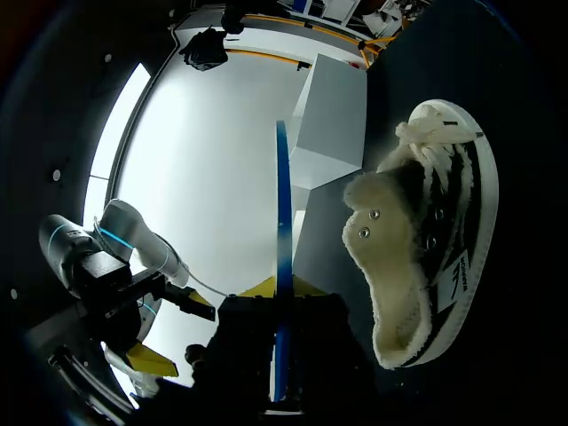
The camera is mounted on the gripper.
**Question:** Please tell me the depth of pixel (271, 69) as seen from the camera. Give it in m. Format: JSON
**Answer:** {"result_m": 1.503}

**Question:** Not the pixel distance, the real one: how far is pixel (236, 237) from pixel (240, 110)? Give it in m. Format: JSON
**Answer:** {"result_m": 1.162}

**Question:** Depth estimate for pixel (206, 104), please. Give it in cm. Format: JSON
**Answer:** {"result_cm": 148.4}

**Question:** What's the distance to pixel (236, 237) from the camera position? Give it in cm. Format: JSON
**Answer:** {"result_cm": 156.5}

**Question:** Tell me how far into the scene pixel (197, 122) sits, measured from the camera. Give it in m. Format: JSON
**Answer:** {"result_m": 1.485}

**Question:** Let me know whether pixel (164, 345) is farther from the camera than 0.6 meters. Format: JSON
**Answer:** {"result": true}

